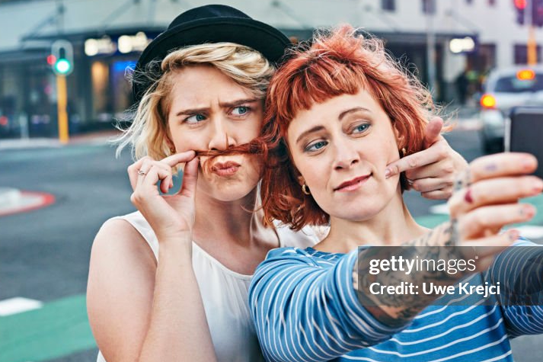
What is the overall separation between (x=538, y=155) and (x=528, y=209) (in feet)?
0.26

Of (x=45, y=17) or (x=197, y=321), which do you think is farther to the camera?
(x=45, y=17)

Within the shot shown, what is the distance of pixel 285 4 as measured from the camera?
36.7 m

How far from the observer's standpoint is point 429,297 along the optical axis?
1256 millimetres

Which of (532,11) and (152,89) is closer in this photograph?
(152,89)

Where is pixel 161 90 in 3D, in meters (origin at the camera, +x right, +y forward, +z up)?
(-0.23, 2.02, 0.19)

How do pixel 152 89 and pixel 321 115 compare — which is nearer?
pixel 321 115

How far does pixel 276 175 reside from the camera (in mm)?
1896

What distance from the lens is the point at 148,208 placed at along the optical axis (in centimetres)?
174

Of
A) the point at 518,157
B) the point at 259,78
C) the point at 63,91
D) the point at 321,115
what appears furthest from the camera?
the point at 63,91

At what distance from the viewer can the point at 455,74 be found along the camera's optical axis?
4395cm

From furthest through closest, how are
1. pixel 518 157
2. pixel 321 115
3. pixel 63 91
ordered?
pixel 63 91, pixel 321 115, pixel 518 157

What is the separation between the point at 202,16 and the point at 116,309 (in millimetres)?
637

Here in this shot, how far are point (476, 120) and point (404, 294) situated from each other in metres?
29.1

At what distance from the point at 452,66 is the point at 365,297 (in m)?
43.4

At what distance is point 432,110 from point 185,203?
1.71 ft

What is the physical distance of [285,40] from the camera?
79.2 inches

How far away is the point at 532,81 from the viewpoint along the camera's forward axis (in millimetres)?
17419

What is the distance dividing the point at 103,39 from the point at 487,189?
110 ft

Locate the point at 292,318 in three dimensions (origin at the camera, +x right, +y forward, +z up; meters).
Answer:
(0.04, 1.58, -0.23)

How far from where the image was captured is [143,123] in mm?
2135

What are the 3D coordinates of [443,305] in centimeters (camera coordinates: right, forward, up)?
(31, 173, -22)

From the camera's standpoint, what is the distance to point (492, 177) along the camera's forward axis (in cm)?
108
